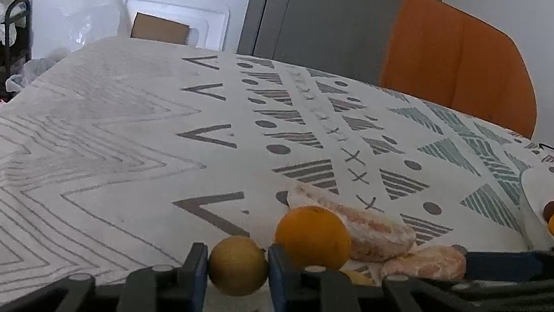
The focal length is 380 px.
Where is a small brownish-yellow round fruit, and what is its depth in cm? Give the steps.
Pixel: (238, 264)
Edge pixels: (238, 235), (238, 296)
Span in the image = 296 - 235 = 61 px
Actual span: about 2.3 cm
Depth = focal length * actual span / span in the image = 380 * 2.3 / 61 = 14.3 cm
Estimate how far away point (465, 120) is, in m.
0.486
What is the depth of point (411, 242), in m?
0.210
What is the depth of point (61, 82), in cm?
30.6
